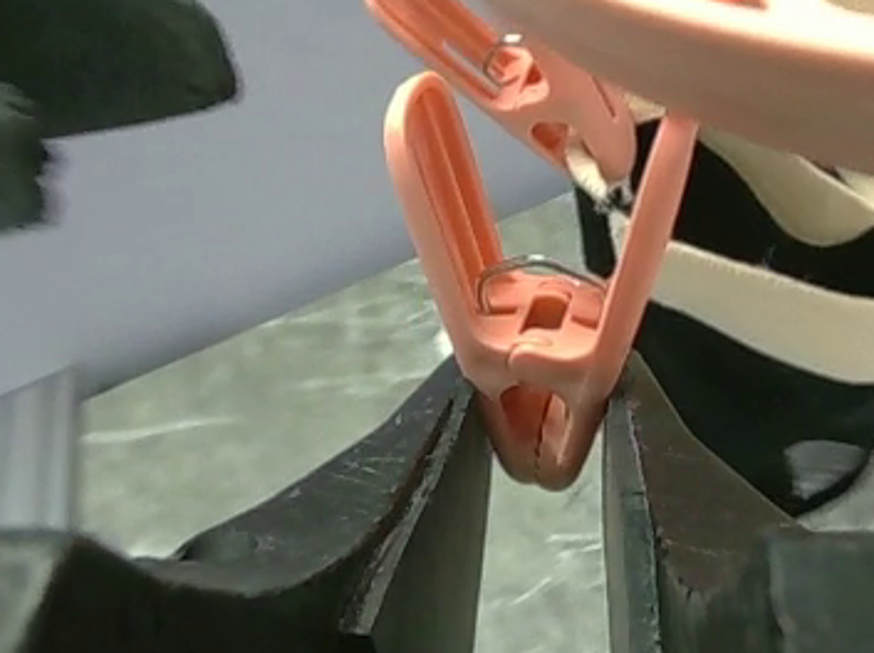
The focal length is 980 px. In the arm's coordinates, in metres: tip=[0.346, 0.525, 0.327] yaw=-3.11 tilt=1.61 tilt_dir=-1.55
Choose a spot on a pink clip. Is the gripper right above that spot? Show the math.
Pink clip: at (543, 100)
Spot straight below the gripper: (545, 370)
Offset right in the image ≈ 0.003 m
Offset up in the image ≈ 0.043 m
Image right, in the arm's axes = (cos(yaw), sin(yaw)) = (cos(-3.11), sin(-3.11)) = (-1.000, -0.032)
Image up, in the arm's axes = (-sin(yaw), cos(yaw)) = (0.032, -1.000)
Move = offset right · image right + offset up · image up = 0.003 · (-1.000, -0.032) + 0.043 · (0.032, -1.000) = (-0.002, -0.043) m
Goal = tip + move = (0.346, 0.525) + (-0.002, -0.043) = (0.344, 0.482) m
Length of the move = √((-0.002)² + (-0.043)²) = 0.043 m
Lined up (within 0.02 m)? 0.043 ≥ 0.02, so no
